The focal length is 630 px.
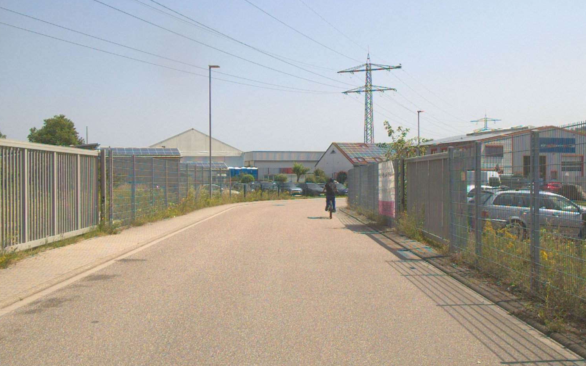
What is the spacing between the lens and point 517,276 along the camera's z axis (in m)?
9.11

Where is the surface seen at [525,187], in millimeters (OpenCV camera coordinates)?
(3175, 53, 8630)

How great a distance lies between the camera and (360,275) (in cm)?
1021

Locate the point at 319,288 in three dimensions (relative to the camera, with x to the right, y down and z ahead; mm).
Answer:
(366, 1414, 8880)

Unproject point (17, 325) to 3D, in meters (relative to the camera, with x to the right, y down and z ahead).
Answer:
(-2.76, 1.37, 6.33)

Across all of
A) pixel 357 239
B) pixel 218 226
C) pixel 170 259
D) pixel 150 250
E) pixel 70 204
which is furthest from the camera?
pixel 218 226

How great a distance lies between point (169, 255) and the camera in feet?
40.6

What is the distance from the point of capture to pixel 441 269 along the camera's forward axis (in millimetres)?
11067

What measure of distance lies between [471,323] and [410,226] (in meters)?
10.7

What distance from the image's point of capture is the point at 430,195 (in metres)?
15.9

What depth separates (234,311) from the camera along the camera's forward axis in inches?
286

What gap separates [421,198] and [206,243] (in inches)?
240

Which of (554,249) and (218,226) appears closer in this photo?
(554,249)

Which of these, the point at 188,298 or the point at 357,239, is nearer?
the point at 188,298

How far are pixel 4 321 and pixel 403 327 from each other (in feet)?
13.7

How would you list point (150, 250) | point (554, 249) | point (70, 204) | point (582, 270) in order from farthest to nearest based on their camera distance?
1. point (70, 204)
2. point (150, 250)
3. point (554, 249)
4. point (582, 270)

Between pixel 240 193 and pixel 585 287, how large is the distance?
36.4 metres

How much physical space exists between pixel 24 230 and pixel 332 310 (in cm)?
725

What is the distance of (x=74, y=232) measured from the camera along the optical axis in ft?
48.0

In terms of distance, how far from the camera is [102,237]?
15.5 metres

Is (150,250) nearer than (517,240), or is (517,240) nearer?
(517,240)

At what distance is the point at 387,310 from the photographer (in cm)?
746

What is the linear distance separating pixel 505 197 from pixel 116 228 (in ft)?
34.1
